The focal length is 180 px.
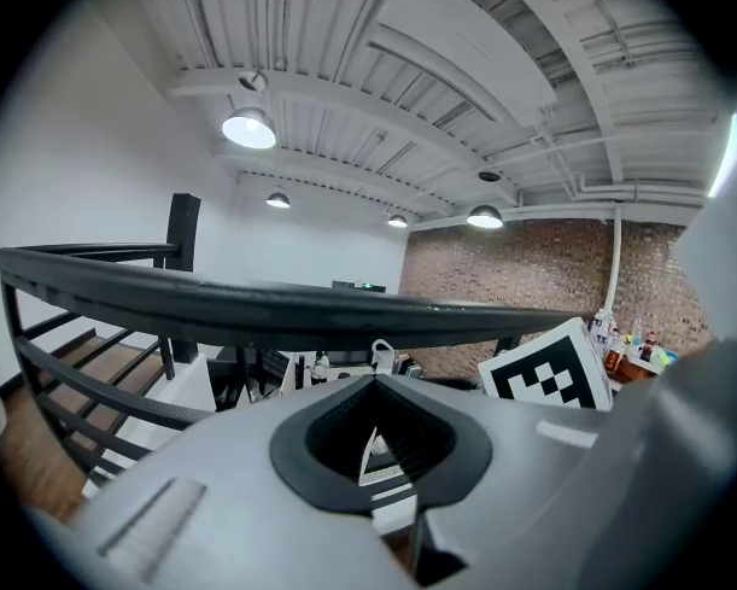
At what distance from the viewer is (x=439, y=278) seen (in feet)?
15.43

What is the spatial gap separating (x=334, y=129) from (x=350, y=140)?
34.5 cm

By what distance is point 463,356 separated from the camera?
3701mm

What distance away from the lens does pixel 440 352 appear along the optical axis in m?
4.34

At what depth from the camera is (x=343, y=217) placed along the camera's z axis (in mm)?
5138

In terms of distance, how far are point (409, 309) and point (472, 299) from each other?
13.491 feet

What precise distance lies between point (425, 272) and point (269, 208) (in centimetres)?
480.2

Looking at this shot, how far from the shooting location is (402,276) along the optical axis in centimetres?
644.3

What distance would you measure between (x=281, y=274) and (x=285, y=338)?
524.2 cm

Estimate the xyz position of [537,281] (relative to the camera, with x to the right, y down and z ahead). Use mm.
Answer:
(2878, -209, 2426)

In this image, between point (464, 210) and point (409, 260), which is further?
point (409, 260)

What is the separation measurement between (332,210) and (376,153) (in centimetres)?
251.9

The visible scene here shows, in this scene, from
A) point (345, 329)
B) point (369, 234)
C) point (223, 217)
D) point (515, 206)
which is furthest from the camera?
point (369, 234)

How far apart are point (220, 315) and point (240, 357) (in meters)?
3.07

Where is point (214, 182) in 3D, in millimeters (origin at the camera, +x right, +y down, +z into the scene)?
(-3100, -2223, 2621)

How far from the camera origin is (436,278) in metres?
4.83

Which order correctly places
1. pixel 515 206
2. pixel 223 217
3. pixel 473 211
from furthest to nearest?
1. pixel 223 217
2. pixel 515 206
3. pixel 473 211

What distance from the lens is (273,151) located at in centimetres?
265.6

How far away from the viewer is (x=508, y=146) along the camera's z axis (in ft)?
5.54

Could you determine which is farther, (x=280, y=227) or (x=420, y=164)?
(x=280, y=227)

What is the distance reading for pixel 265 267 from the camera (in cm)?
462.6

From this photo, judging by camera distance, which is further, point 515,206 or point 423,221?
point 423,221

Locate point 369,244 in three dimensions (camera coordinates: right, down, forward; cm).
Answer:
(3.7, -162.2, 566.0)
